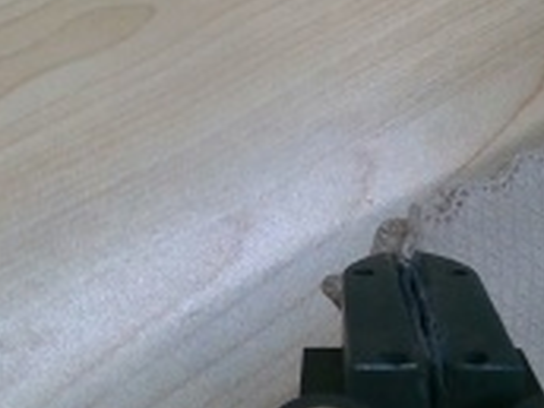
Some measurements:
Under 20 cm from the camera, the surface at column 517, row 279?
Yep

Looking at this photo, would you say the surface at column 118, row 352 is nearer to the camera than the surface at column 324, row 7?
Yep

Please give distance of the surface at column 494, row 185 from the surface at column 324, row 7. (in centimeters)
Just about 7.4 cm.

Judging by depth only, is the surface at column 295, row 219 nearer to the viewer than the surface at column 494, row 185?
Nope

